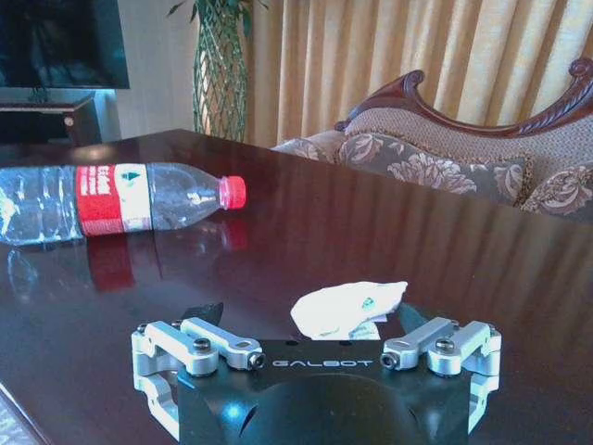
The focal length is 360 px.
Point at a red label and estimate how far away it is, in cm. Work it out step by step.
Position in the image: (97, 198)
Endpoints: (93, 166), (102, 234)
Apparent span = √((102 - 93)² + (234 - 166)²) = 69 px
True span ≈ 5.9 cm
Distance = focal length × true span / apparent span = 360 × 5.9 / 69 = 30.8 cm
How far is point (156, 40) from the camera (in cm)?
241.2
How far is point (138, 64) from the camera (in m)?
2.35
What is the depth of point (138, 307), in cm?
25.0
